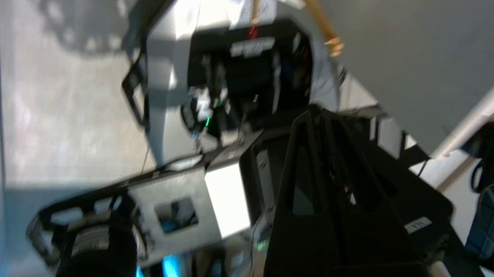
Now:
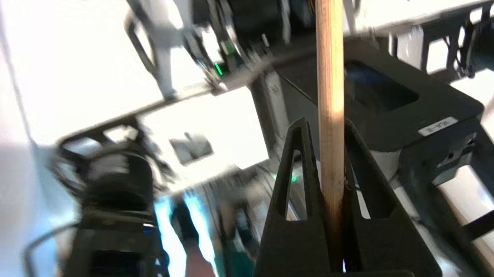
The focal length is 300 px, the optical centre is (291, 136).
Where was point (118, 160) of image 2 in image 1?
[102, 232]
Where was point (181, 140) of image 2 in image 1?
[167, 210]
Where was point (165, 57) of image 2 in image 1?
[157, 113]
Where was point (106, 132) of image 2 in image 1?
[96, 203]
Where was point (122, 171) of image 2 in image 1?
[105, 246]
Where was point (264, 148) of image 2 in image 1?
[247, 219]
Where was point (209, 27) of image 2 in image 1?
[205, 89]
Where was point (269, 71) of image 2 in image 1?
[259, 149]
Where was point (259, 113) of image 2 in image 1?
[247, 186]
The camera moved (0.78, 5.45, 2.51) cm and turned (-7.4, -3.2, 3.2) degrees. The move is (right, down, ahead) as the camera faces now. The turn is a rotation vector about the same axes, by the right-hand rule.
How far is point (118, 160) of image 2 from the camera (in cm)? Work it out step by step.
In image 1: (102, 232)
Lens distortion: small
Without the rotation = (102, 232) rotated by (7.4, 3.2, -3.2) degrees = (135, 198)
Parallax in y = 198 - 160 = 38 px
Pixels from centre = 198 - 136 = 62 px
Depth = (focal length * move down - pixels from centre * move ahead) / parallax = (300 * 5.45 - 62 * 2.51) / 38 = (1635 - 155.62) / 38 = 1479.38 / 38 = 38.9 cm
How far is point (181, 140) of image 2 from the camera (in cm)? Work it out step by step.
In image 1: (167, 210)
Lens distortion: small
Without the rotation = (167, 210) rotated by (7.4, 3.2, -3.2) degrees = (192, 175)
Parallax in y = 175 - 140 = 35 px
Pixels from centre = 175 - 136 = 39 px
Depth = (focal length * move down - pixels from centre * move ahead) / parallax = (300 * 5.45 - 39 * 2.51) / 35 = (1635 - 97.89) / 35 = 1537.11 / 35 = 43.9 cm
